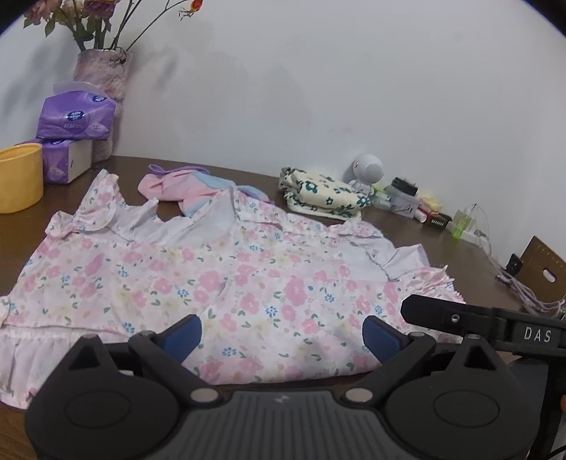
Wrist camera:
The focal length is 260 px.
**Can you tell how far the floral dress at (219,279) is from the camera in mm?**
The z-distance from the camera to the floral dress at (219,279) is 241 mm.

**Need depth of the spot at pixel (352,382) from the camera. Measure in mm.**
The distance from the camera to the spot at pixel (352,382) comes out to 182 mm.

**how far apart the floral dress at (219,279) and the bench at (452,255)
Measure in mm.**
The distance of the floral dress at (219,279) from the bench at (452,255) is about 580 mm.

